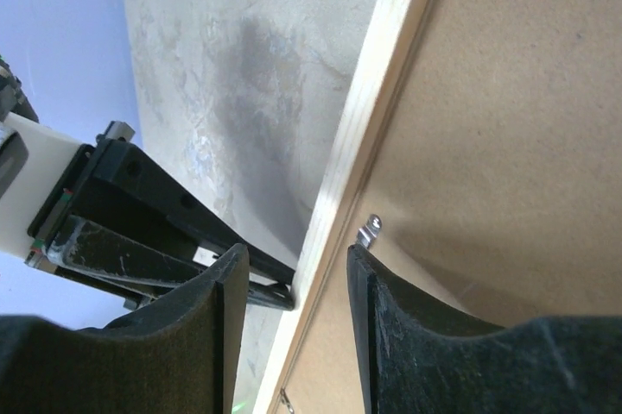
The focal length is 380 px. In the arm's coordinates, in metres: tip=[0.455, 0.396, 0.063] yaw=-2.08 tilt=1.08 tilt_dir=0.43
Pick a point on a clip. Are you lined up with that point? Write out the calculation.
Clip: pixel (371, 229)
Spot straight below the gripper: (366, 231)
Error right in the picture ≈ 0.002 m
Error up in the picture ≈ 0.002 m
Picture right, in the arm's axes = (cos(yaw), sin(yaw)) = (cos(-2.08), sin(-2.08)) = (-0.487, -0.873)
Picture up, in the arm's axes = (-sin(yaw), cos(yaw)) = (0.873, -0.487)
Move = error right × picture right + error up × picture up = 0.002 × (-0.487, -0.873) + 0.002 × (0.873, -0.487) = (0.001, -0.003) m
Target = tip + move = (0.455, 0.396) + (0.001, -0.003) = (0.456, 0.393) m
Distance to move = √(0.001² + (-0.003)²) = 0.003 m
Lined up (within 0.02 m)? 0.003 < 0.02, so yes
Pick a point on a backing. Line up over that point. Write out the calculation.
Backing: pixel (533, 129)
Spot straight below the gripper: (366, 231)
Error right in the picture ≈ 0.063 m
Error up in the picture ≈ 0.052 m
Picture right, in the arm's axes = (cos(yaw), sin(yaw)) = (cos(-2.08), sin(-2.08)) = (-0.487, -0.873)
Picture up, in the arm's axes = (-sin(yaw), cos(yaw)) = (0.873, -0.487)
Move = error right × picture right + error up × picture up = 0.063 × (-0.487, -0.873) + 0.052 × (0.873, -0.487) = (0.015, -0.080) m
Target = tip + move = (0.455, 0.396) + (0.015, -0.080) = (0.470, 0.316) m
Distance to move = √(0.015² + (-0.080)²) = 0.081 m
Lined up already (within 0.02 m)? 0.081 ≥ 0.02, so no
